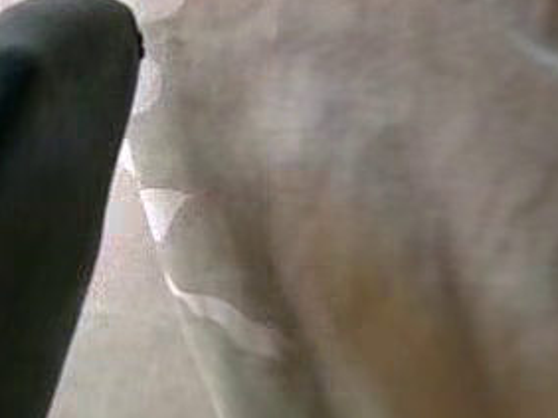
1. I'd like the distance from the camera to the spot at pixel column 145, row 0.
0.130m
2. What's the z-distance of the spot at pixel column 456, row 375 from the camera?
0.143m
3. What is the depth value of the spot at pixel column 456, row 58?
0.127m
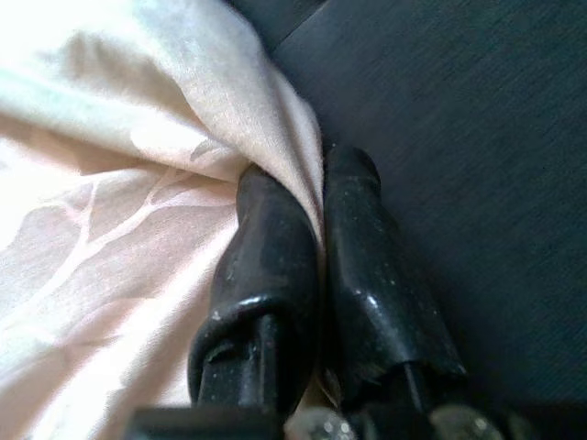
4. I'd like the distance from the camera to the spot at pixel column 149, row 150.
0.087m
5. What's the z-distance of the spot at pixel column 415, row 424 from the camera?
0.053m
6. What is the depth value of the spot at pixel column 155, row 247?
0.094m
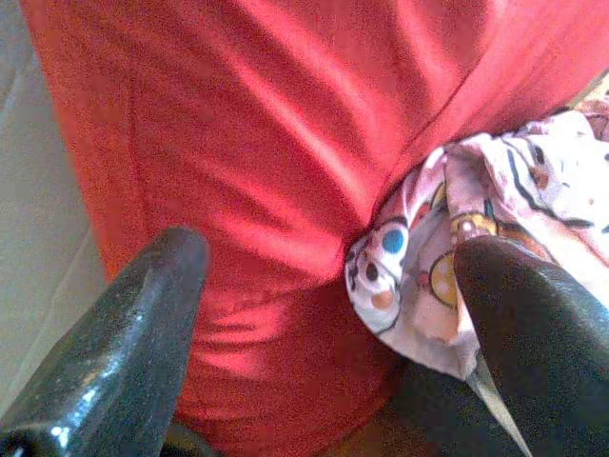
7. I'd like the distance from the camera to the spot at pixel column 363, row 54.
0.212m
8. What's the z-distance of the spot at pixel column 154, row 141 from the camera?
0.195m
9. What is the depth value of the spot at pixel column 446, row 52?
0.255m
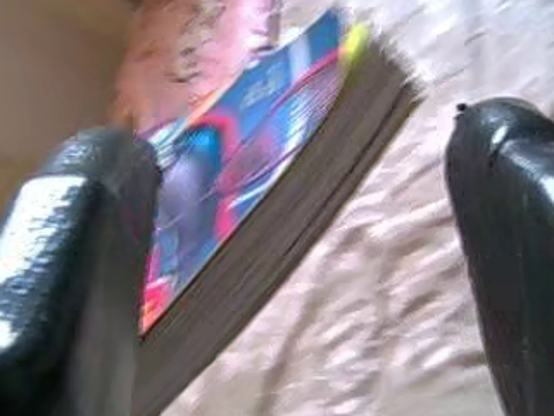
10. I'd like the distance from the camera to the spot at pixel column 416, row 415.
0.502m
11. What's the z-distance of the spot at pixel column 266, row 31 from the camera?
0.957m
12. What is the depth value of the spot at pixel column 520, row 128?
0.081m
